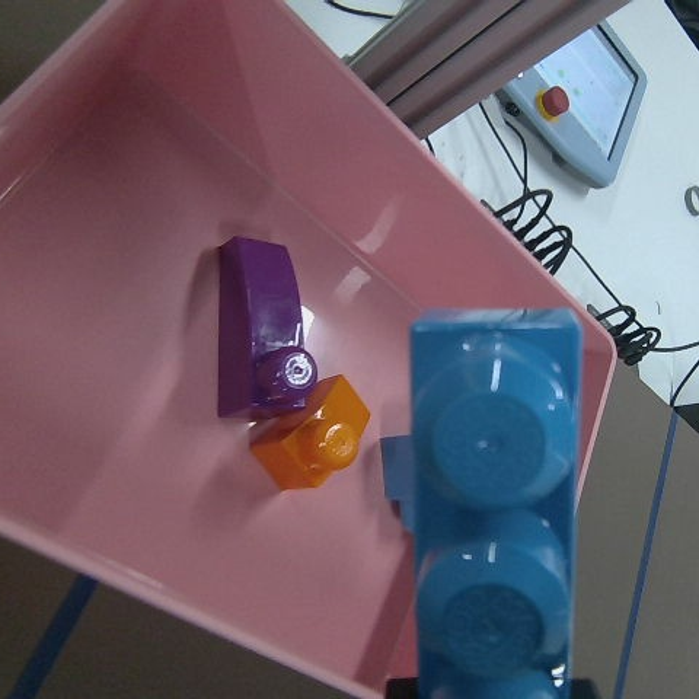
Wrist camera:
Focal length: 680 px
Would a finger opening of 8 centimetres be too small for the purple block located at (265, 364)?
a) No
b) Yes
a)
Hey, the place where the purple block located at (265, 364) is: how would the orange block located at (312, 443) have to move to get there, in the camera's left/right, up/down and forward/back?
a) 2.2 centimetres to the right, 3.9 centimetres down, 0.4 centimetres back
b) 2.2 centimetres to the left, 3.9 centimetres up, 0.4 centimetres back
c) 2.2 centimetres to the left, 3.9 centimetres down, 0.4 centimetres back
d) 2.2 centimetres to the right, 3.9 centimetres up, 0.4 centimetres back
b)
